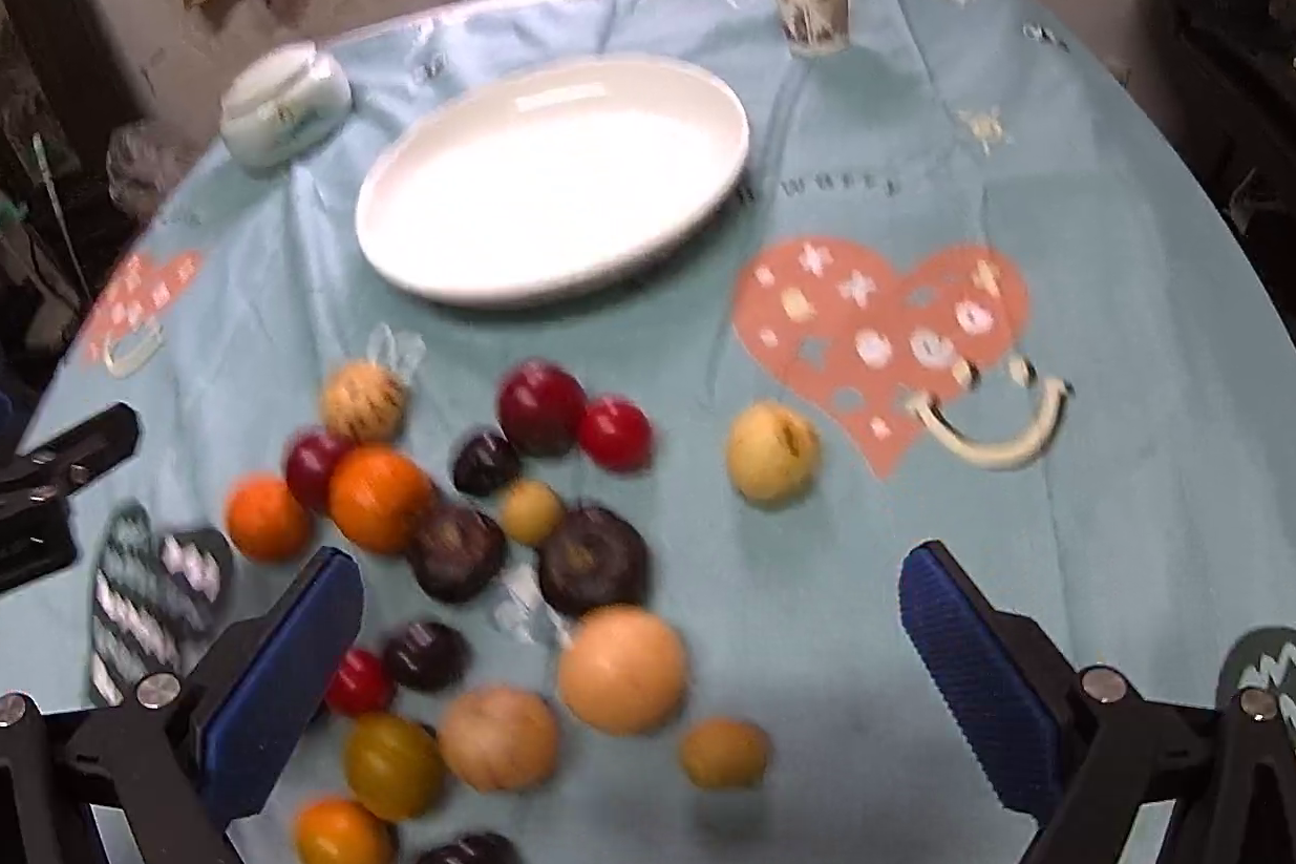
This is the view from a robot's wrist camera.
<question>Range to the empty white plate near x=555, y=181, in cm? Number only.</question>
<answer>40.9</answer>
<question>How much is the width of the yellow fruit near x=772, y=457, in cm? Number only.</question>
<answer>3.7</answer>
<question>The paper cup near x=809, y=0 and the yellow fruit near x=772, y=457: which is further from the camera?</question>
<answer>paper cup</answer>
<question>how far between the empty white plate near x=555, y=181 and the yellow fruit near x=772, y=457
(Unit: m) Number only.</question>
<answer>0.255</answer>
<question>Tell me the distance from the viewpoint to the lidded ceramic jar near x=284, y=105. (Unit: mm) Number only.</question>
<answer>483</answer>
